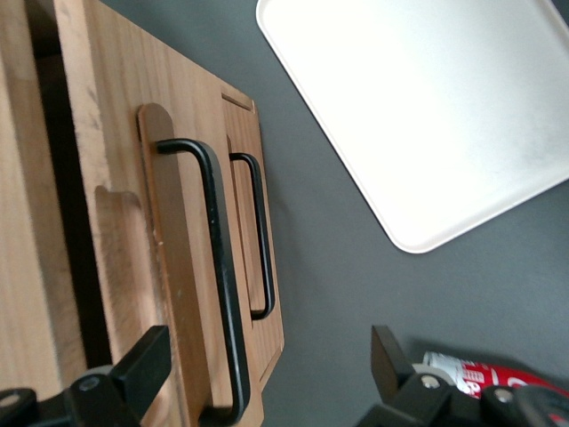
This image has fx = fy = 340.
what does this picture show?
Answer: a wooden cabinet with black handles on a grey surface, with a white tray and a red can nearby and black gripper parts at the bottom edge.
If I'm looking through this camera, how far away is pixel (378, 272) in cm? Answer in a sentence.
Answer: Pixel (378, 272) sits about 45.3 cm away.
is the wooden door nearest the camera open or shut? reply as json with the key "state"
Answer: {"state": "open"}
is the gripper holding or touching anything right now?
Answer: it doesn't look like the gripper is holding anything.
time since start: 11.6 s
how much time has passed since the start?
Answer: 11.6 seconds have passed since the start.
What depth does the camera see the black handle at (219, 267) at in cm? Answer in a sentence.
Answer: The camera is 19.2 cm from the black handle at (219, 267).
